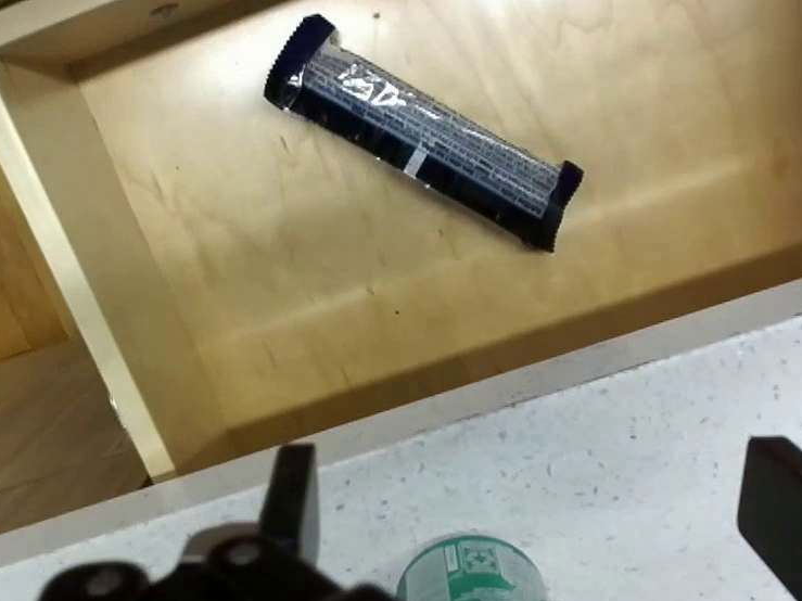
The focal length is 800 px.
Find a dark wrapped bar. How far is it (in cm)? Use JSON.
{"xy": [428, 137], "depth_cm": 37.3}
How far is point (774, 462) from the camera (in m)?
0.15
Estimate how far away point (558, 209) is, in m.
0.39
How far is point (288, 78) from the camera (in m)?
0.37
